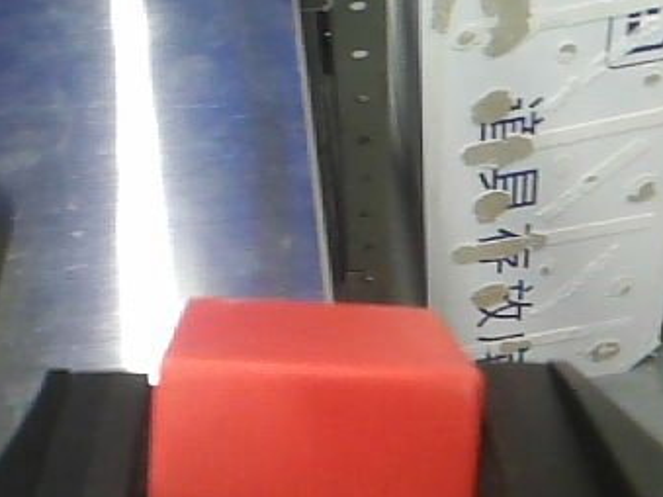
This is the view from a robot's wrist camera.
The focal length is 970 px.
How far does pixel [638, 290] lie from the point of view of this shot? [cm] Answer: 109.6 cm.
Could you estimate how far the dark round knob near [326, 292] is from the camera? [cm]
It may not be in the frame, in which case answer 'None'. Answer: None
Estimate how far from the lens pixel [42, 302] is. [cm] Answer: 34.8 cm.
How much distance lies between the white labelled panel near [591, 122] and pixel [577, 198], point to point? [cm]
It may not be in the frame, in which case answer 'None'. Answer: 9.5 cm.
